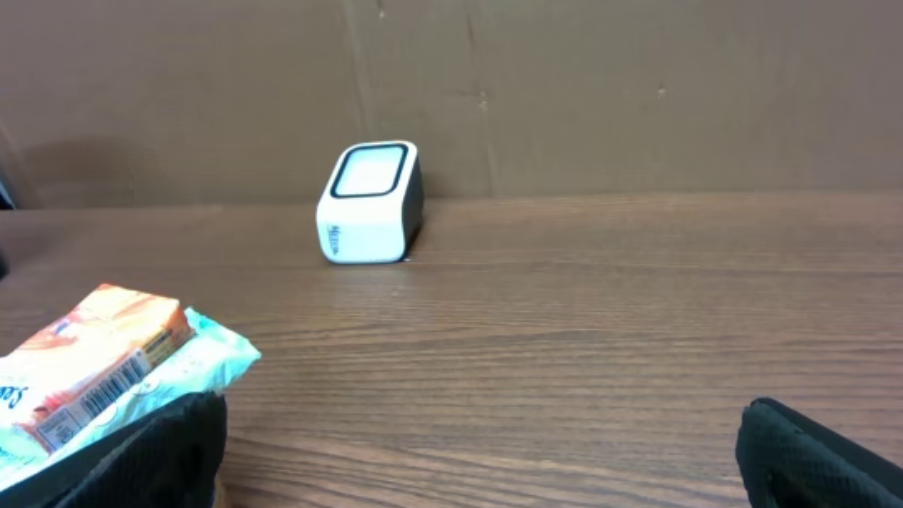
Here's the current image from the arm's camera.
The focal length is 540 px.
[request] What advance is still needed to bring the fingertips level with the packet seen at column 32, row 395?
1. 9 centimeters
2. 2 centimeters
3. 18 centimeters
4. 4 centimeters
[reply] 1.
[request] From the wrist camera view, how far is the barcode seen at column 98, row 399 from the fingertips?
1. 19 centimeters
2. 12 centimeters
[reply] 1.
[request] Work out how far left or right the packet seen at column 32, row 395 is from the claw.
1. 17 centimeters left
2. 17 centimeters right
[reply] 1.
